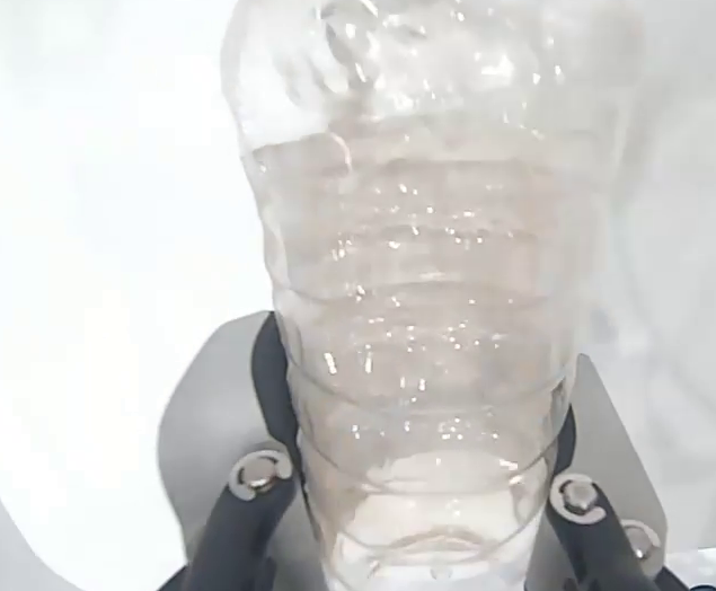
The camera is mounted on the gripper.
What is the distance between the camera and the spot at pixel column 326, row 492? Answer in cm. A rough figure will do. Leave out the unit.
10
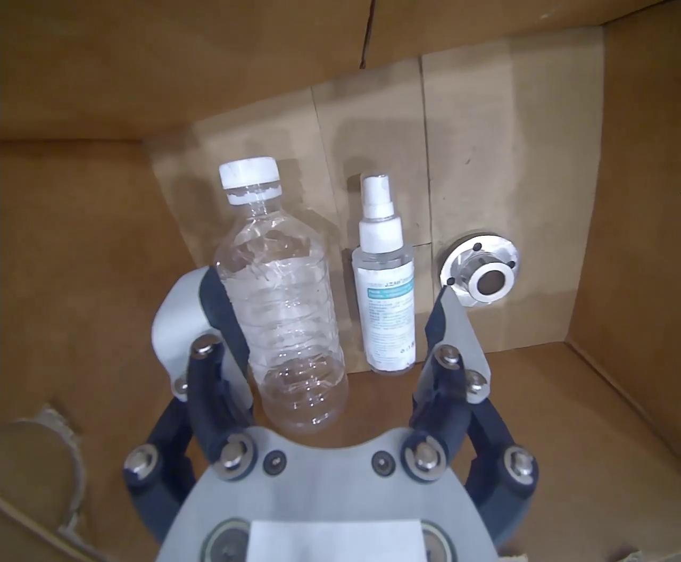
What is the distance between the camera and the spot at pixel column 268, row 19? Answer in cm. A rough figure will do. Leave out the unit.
7
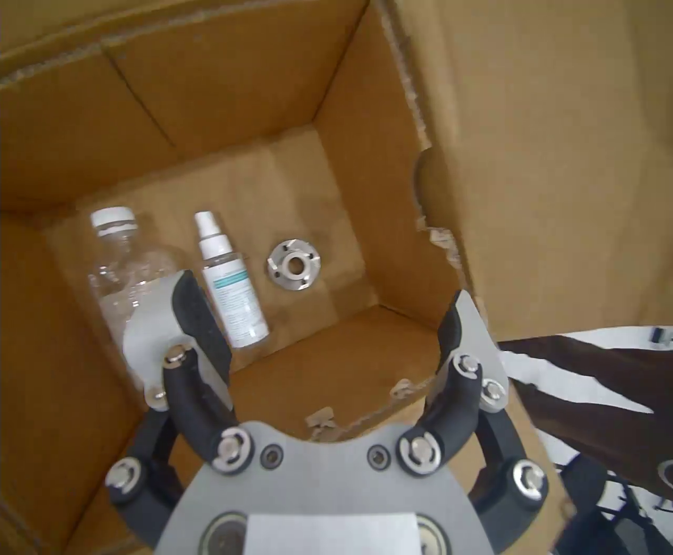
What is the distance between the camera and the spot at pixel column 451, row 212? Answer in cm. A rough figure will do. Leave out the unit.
16
